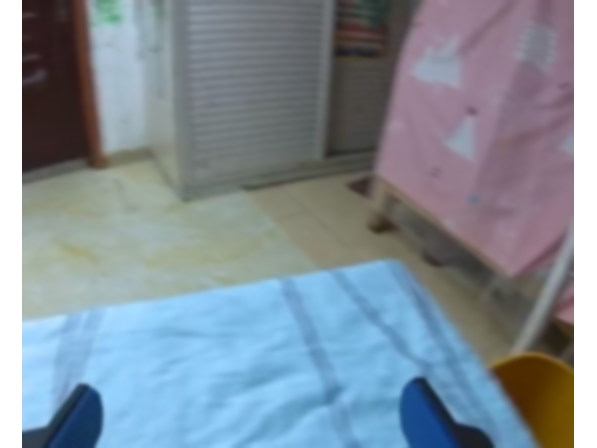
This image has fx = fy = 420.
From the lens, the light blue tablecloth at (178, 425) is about 206 mm away.
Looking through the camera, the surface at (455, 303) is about 1474 mm away.
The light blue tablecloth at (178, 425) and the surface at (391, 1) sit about 2299 mm from each other.
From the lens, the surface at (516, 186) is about 1208 mm away.
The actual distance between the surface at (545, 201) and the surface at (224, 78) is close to 1342 mm.
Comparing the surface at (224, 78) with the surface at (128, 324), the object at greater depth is the surface at (224, 78).
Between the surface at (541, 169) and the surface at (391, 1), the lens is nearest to the surface at (541, 169).
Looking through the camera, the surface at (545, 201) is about 1135 mm away.
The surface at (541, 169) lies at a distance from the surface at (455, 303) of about 603 mm.
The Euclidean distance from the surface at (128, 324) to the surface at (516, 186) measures 1267 mm.
